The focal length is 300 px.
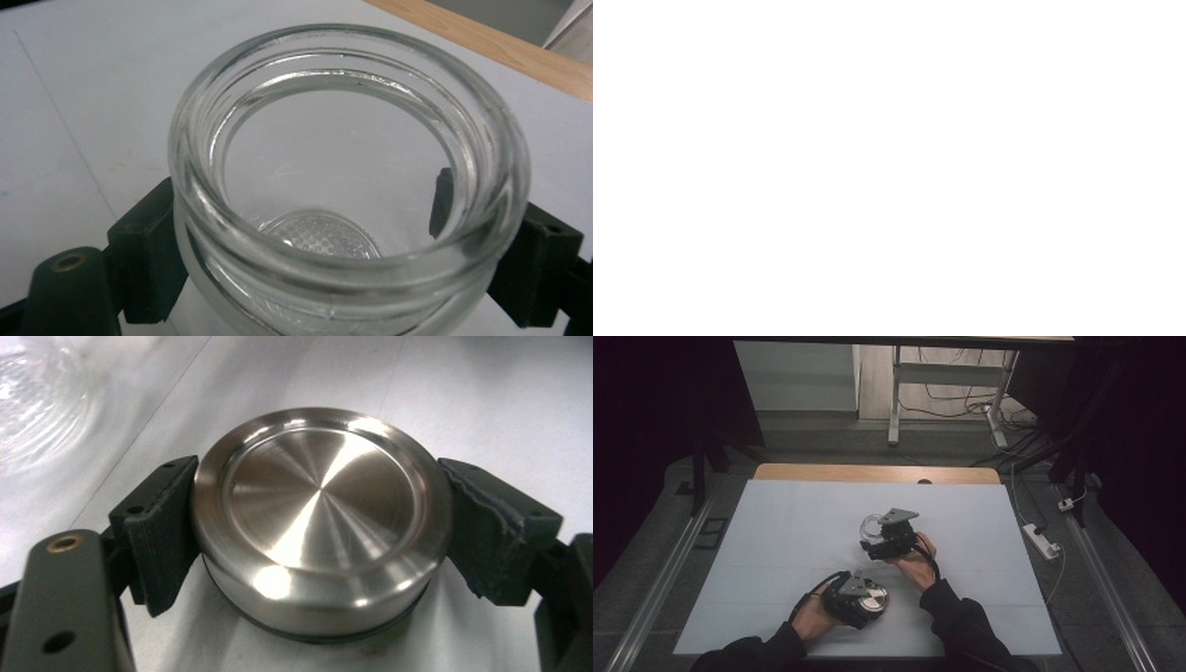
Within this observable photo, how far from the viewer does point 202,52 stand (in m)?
0.258

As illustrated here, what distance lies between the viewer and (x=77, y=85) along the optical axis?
0.227 meters

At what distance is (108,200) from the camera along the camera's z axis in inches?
6.50

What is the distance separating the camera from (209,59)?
251 mm

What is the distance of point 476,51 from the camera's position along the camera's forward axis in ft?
0.964

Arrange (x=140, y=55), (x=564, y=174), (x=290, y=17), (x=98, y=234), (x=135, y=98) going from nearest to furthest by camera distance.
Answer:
(x=98, y=234) → (x=564, y=174) → (x=135, y=98) → (x=140, y=55) → (x=290, y=17)

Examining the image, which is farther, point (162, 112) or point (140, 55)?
point (140, 55)

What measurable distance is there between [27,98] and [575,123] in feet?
1.289

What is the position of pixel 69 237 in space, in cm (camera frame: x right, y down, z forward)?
(-11.4, 3.5, 15.2)

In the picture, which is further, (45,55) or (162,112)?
(45,55)

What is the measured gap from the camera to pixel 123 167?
18.0 centimetres

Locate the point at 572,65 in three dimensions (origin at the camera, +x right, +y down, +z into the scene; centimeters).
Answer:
(25.5, -9.5, 27.8)

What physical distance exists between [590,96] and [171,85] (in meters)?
0.337

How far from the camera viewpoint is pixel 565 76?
26.7cm

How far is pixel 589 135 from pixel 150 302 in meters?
0.279

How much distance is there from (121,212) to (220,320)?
0.081m

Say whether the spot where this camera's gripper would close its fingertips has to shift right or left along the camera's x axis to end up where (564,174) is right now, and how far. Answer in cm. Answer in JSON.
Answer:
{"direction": "right", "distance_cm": 15.6}

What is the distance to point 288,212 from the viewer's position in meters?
0.166

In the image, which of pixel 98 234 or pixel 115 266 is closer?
pixel 115 266

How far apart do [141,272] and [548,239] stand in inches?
3.48

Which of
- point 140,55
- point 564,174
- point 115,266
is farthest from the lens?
point 140,55

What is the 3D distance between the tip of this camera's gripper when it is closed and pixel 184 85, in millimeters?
167

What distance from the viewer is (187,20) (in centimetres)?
28.9

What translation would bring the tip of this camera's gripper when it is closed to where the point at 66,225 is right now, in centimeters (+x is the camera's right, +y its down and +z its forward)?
(-12.7, 2.1, 4.3)

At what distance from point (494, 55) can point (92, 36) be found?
371mm

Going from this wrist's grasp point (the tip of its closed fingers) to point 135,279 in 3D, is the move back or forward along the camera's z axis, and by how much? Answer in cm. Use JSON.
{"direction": "back", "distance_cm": 4.6}

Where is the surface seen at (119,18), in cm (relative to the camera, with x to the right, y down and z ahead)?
(-16.7, -14.3, 28.7)
